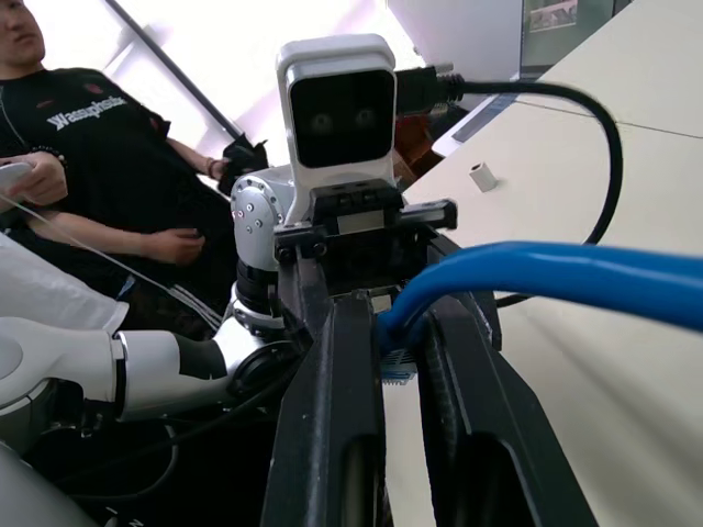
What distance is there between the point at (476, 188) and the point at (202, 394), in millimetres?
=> 444 millimetres
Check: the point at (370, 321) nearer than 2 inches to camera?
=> nope
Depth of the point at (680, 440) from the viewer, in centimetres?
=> 24.3 centimetres
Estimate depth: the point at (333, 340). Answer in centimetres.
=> 7.2 centimetres
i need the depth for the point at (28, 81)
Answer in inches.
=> 37.3 inches
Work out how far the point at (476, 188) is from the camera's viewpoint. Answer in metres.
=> 0.602 metres
